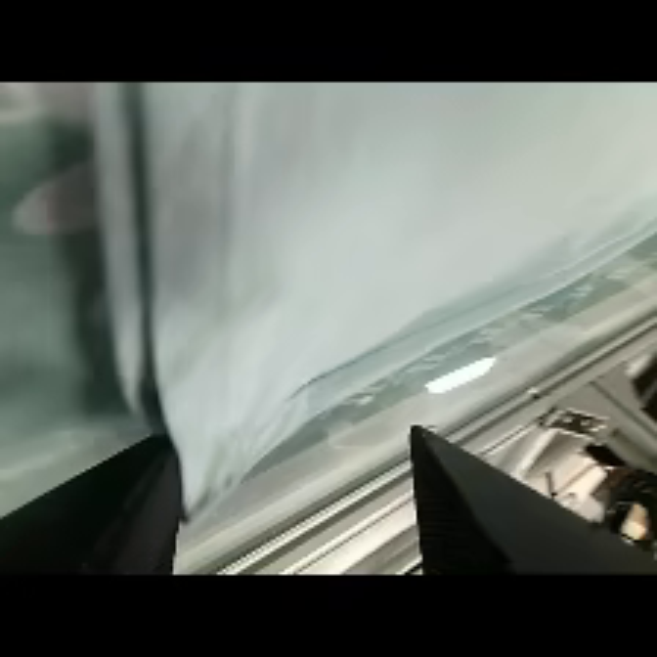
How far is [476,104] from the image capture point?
17.3cm

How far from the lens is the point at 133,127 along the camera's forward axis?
117 mm

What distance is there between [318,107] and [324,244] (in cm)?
4.0

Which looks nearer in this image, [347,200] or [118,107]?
[118,107]

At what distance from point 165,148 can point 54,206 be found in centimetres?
2.2

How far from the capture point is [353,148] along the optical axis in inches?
6.12

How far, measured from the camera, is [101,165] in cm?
11.9

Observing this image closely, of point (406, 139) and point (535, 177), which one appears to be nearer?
point (406, 139)

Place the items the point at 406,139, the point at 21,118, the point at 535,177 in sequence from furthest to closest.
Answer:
the point at 535,177, the point at 406,139, the point at 21,118

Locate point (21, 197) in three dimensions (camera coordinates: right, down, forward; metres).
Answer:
(-0.046, -0.023, 0.114)

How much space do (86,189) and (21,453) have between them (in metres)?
0.068

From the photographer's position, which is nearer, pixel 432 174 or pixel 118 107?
pixel 118 107

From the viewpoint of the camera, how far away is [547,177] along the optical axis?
0.222m

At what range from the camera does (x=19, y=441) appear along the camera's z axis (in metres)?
0.153

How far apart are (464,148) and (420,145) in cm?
1.9

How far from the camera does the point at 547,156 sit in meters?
0.213

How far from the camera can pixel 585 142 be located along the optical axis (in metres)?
0.222

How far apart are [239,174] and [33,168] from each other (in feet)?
0.135

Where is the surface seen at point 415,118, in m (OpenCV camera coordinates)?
(0.025, -0.051, 0.162)

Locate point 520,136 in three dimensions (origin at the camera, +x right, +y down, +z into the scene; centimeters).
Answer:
(5.9, -5.7, 19.5)

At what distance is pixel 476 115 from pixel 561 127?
0.146 ft

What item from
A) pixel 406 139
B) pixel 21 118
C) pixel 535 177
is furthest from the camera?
pixel 535 177

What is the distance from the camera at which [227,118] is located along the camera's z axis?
0.420 feet
